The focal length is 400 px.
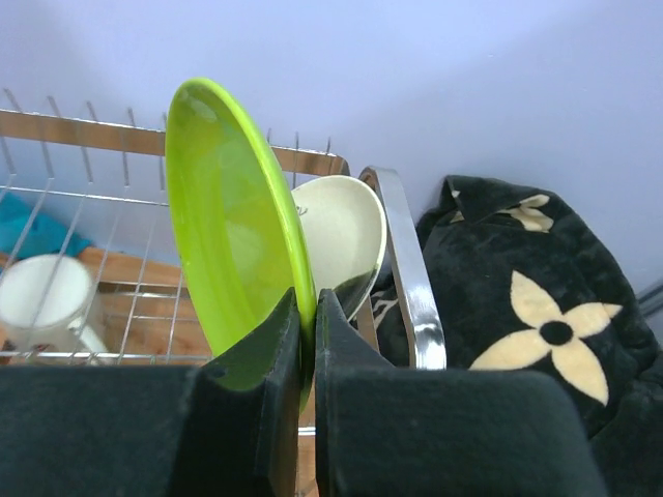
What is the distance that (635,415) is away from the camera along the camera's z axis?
1.309ft

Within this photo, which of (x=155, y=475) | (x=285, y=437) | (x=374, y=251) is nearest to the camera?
(x=155, y=475)

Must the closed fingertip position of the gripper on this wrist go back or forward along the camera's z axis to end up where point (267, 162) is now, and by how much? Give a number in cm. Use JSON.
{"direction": "back", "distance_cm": 2.8}

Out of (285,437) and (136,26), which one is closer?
(285,437)

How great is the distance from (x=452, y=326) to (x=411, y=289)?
0.26 metres

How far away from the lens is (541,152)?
0.48 metres

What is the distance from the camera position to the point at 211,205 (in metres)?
0.21

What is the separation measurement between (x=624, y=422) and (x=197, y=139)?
0.47 metres

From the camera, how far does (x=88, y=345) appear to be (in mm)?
450

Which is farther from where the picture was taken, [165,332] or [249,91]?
[165,332]

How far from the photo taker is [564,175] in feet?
1.65

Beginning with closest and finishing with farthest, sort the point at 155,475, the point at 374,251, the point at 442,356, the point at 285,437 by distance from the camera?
1. the point at 155,475
2. the point at 285,437
3. the point at 442,356
4. the point at 374,251

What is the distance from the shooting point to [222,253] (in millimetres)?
216

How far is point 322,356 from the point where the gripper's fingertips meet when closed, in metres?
0.06

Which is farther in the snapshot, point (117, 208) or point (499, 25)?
point (117, 208)

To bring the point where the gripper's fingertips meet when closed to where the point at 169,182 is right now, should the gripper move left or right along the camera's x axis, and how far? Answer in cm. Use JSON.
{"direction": "left", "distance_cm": 7.8}

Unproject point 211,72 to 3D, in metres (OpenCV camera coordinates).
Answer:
(-0.129, -0.192, 0.444)

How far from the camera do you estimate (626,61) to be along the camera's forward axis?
15.81 inches

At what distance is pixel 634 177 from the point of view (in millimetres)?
497

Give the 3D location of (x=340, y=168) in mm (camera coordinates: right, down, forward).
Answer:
(11, -74, 386)

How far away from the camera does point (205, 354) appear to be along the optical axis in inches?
24.09

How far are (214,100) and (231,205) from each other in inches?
2.25

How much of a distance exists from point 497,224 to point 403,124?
17.3cm

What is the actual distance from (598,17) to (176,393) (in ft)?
1.61

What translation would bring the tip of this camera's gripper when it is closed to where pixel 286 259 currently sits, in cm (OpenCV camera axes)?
(-1.1, -1.4, 1.7)

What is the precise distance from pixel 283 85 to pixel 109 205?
0.35 m

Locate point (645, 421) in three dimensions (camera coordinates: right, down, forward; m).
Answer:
(0.313, 0.174, 0.394)
